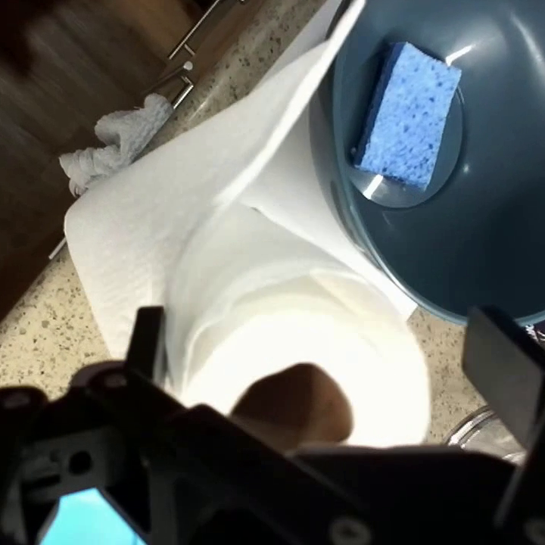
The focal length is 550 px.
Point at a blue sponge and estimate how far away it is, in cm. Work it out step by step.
Pixel: (396, 152)
Edge pixels: (388, 177), (428, 55)
Apparent size = √((428 − 388)² + (177 − 55)²) = 128 px
Actual size ≈ 10.2 cm
Distance = focal length × actual size / apparent size = 550 × 10.2 / 128 = 43.8 cm
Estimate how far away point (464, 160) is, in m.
0.501
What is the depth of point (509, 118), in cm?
48.4
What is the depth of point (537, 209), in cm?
46.6
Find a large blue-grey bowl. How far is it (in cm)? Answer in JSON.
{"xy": [510, 243], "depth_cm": 45.9}
